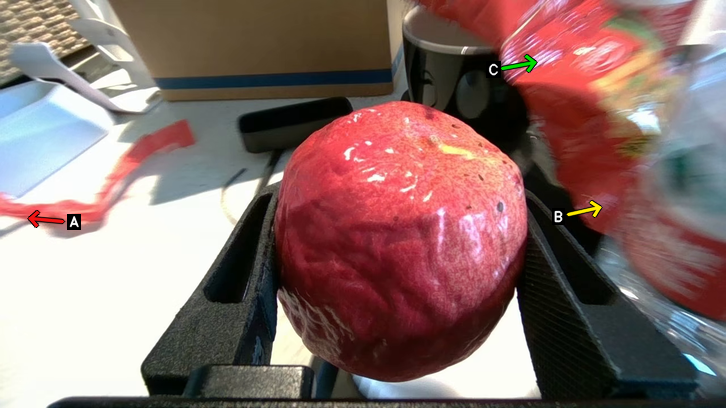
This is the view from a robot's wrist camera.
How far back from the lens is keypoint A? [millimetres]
310
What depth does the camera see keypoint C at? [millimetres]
206
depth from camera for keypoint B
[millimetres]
207
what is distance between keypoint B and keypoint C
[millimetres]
91
